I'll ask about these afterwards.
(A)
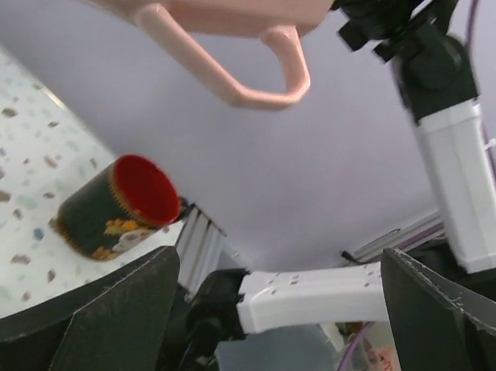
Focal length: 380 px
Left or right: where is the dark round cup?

Left

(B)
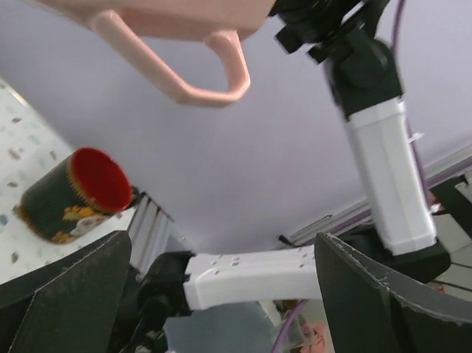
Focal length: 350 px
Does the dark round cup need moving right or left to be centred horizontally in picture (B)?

Right

